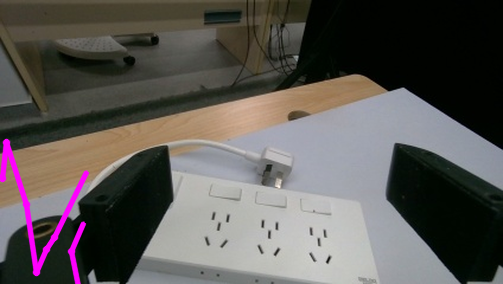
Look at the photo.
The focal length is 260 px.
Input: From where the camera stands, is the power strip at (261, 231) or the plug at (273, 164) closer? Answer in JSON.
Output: {"result": "power strip"}
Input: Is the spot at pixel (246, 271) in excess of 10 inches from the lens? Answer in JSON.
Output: {"result": false}
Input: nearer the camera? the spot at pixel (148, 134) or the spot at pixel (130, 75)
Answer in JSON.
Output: {"result": "spot at pixel (148, 134)"}
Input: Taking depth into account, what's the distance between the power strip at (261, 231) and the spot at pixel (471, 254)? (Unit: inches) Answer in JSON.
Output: {"result_in": 6.8}
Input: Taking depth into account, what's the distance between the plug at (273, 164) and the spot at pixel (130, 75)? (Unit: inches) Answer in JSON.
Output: {"result_in": 60.7}
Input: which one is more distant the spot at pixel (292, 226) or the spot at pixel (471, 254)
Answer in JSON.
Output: {"result": "spot at pixel (292, 226)"}
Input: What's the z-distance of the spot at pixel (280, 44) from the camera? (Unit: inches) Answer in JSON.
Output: {"result_in": 71.2}
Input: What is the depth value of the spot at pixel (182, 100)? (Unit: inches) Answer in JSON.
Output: {"result_in": 57.0}
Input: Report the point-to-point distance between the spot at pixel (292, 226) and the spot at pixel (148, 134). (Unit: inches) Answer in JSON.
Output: {"result_in": 9.1}
